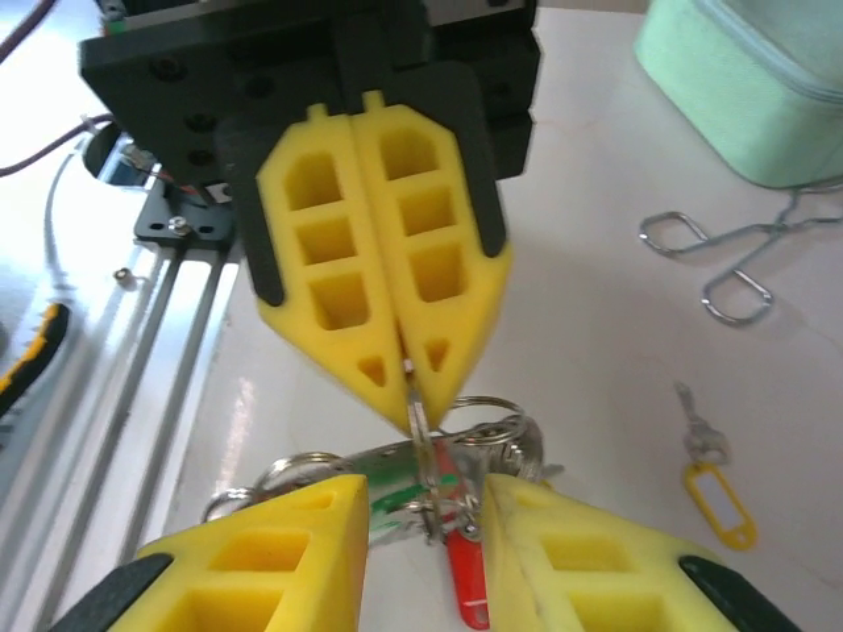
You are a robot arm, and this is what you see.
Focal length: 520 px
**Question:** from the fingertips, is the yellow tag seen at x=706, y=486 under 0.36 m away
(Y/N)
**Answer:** Y.

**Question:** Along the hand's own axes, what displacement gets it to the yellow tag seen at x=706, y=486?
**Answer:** 0.159 m right, 0.143 m down, 0.148 m forward.

